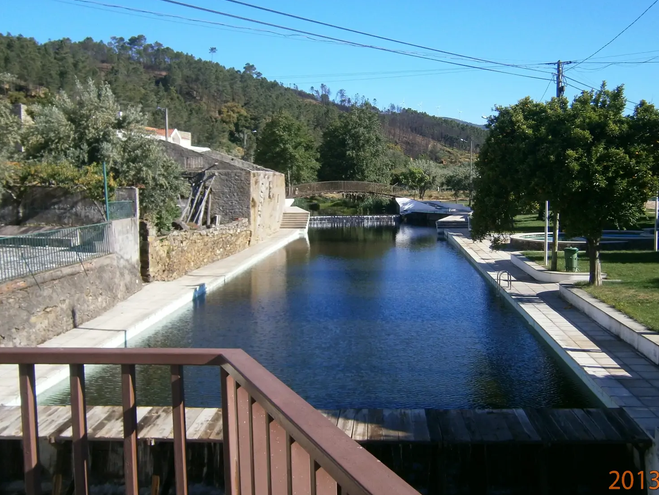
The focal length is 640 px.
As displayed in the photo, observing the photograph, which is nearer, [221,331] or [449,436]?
[449,436]

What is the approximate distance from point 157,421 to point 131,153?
13.4m

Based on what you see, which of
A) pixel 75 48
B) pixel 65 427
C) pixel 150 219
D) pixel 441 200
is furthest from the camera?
pixel 75 48

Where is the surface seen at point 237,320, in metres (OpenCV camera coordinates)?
(-1.92, 1.51, 13.62)

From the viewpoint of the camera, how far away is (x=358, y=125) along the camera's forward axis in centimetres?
4843

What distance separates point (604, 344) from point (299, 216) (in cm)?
2857

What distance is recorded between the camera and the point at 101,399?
28.9ft

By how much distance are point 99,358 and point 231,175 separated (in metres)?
26.7

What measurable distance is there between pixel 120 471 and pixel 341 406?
294 cm

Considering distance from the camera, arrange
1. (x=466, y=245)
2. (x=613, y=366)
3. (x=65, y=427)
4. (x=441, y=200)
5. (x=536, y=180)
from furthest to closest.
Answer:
(x=441, y=200) > (x=466, y=245) > (x=536, y=180) > (x=613, y=366) > (x=65, y=427)

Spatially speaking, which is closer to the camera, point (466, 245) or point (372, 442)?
point (372, 442)

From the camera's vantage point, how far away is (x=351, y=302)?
15.6 meters

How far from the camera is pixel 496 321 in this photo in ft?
43.3

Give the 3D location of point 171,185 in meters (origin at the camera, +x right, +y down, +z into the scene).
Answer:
(-4.94, -1.94, 20.36)

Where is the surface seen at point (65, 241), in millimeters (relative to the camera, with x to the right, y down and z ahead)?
(-5199, -118, 12973)

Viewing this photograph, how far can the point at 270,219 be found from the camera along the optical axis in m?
32.8

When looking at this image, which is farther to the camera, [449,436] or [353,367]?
[353,367]

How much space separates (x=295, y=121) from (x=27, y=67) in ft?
72.3

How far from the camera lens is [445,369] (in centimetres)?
1023

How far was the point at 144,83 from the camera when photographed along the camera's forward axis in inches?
2709

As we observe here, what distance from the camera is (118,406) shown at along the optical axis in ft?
26.8

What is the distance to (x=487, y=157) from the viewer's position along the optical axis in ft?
45.5

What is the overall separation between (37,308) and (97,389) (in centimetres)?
276
